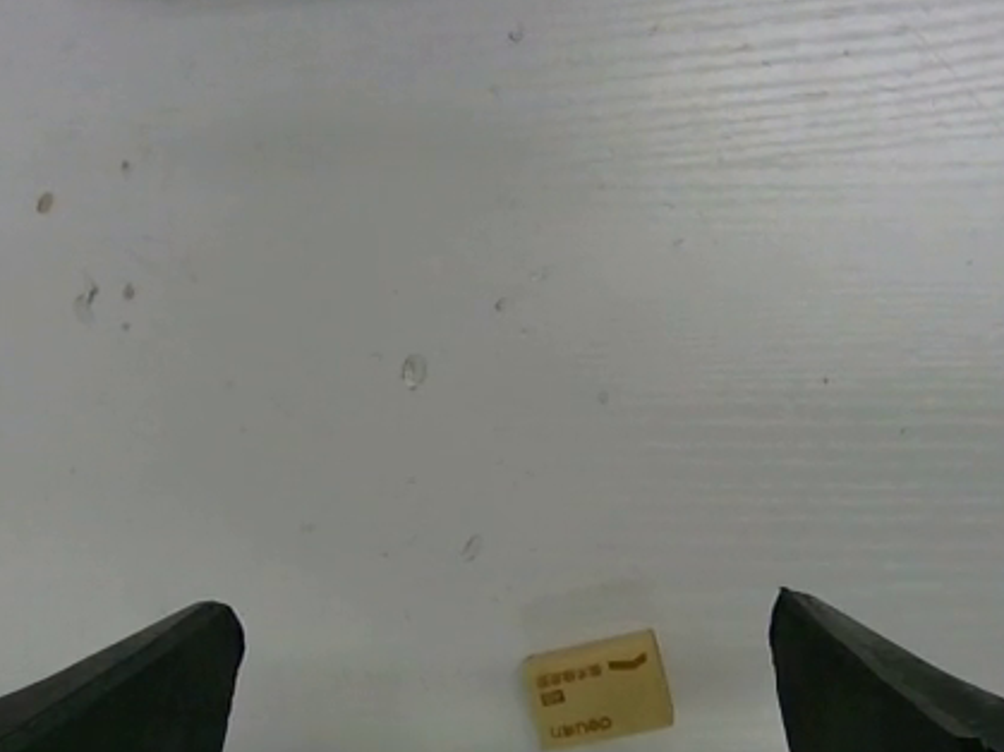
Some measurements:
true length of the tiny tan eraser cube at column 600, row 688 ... 33 mm
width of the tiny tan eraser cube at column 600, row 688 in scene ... 23 mm
